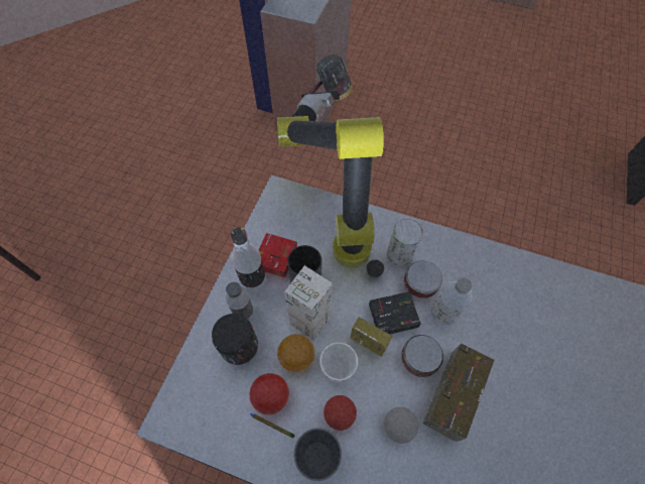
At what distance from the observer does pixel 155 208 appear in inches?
82.23

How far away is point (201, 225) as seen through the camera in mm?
2044

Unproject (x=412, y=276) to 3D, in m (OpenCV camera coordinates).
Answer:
(0.209, 0.080, 1.017)

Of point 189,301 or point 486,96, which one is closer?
point 189,301

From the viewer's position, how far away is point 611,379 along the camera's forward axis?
94.1 cm

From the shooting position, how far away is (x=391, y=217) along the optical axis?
1.137 meters

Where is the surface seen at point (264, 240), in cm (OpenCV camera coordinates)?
(-14.0, -0.4, 106.6)

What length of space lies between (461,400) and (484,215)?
1.398 m

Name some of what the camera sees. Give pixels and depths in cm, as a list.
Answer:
- box (459,392): 85.5 cm
- can (422,355): 92.8 cm
- jar (235,339): 87.1 cm

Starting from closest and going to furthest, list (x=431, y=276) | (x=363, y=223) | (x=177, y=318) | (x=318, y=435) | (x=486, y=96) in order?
1. (x=318, y=435)
2. (x=363, y=223)
3. (x=431, y=276)
4. (x=177, y=318)
5. (x=486, y=96)

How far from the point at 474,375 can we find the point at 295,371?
35.7 cm

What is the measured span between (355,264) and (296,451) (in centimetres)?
43.1

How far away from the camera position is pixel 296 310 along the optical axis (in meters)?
0.872

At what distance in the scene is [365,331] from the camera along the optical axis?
910 mm

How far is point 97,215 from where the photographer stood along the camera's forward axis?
2.067 meters

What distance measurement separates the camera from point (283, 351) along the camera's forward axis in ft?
2.948

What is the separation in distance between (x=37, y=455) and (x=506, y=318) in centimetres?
165.7

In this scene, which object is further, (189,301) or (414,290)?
(189,301)
